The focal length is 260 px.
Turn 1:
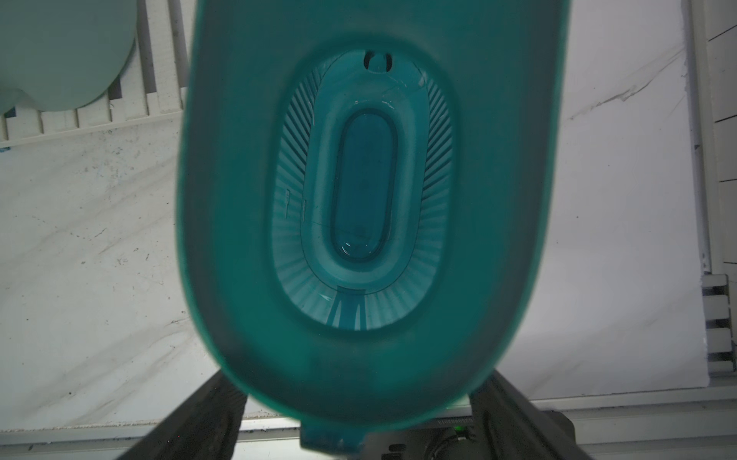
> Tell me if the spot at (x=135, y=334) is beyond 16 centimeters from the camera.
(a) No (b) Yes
b
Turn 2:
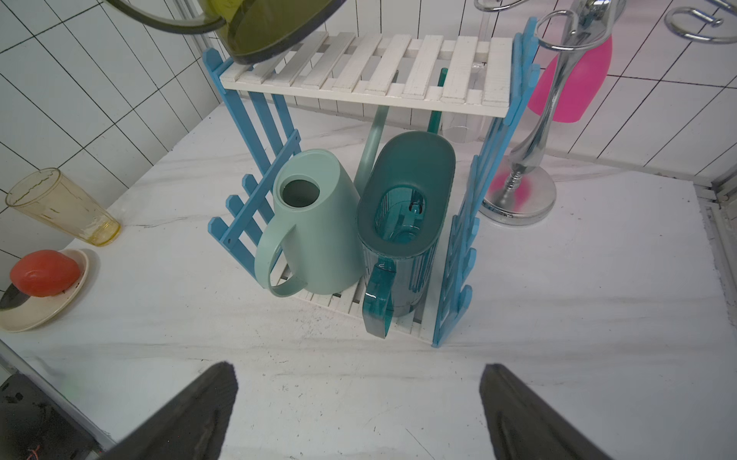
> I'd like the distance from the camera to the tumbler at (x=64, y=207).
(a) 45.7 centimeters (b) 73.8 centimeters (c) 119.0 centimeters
a
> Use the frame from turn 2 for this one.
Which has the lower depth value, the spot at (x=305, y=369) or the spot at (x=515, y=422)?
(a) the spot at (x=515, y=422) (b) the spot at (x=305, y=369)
a
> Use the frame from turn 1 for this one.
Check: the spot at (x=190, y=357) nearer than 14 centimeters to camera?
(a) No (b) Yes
a
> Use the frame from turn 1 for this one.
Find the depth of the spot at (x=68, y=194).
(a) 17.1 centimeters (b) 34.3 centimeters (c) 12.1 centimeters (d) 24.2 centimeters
d
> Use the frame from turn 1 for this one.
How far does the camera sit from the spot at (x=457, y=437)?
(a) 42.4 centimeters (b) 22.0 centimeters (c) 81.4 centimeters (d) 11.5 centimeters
b
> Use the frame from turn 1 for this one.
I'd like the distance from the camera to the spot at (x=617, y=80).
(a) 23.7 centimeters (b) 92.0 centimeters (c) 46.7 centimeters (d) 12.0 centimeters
a
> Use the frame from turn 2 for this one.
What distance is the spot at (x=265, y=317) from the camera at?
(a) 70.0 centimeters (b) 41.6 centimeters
b
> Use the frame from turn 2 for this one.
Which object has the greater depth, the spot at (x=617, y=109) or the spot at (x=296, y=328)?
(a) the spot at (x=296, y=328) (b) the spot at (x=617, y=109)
b
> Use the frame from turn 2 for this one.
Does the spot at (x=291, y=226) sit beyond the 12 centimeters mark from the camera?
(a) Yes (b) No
a
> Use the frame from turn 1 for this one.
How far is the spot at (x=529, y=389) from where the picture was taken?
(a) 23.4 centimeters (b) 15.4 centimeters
a
